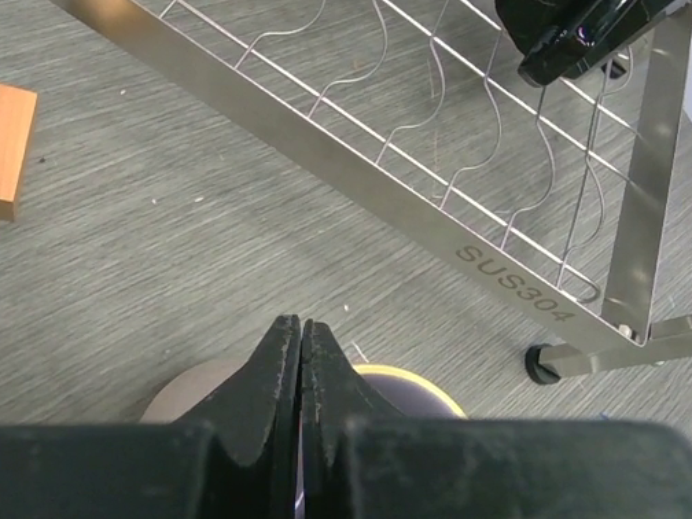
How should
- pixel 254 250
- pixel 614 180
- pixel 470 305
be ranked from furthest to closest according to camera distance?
pixel 614 180
pixel 470 305
pixel 254 250

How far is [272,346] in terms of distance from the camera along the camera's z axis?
0.12 m

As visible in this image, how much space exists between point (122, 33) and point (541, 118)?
0.956ft

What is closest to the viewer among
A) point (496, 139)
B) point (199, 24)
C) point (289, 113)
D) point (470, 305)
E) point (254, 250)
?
point (289, 113)

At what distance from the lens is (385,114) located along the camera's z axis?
0.36m

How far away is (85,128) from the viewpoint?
10.61 inches

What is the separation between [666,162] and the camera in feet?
1.14

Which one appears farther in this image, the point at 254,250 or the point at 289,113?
the point at 254,250

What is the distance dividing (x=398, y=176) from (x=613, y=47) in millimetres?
133

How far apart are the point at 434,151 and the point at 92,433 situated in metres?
0.35

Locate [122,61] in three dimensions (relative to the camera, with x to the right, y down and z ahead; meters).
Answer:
(-0.111, -0.099, 0.288)

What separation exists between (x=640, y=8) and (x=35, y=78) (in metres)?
0.30

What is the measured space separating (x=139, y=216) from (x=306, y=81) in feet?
0.42

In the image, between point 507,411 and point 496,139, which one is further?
point 496,139

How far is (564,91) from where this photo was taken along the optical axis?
44.2 cm

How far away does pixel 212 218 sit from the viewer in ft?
0.94

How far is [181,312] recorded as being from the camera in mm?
265

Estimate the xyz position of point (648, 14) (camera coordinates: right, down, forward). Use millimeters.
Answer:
(154, -125, 311)

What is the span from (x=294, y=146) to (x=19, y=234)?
12.2cm

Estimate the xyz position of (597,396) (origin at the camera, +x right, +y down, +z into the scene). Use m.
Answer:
(0.152, 0.083, 0.368)

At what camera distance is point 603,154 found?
442 mm

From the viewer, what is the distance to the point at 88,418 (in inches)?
9.23

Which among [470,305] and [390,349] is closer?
[390,349]
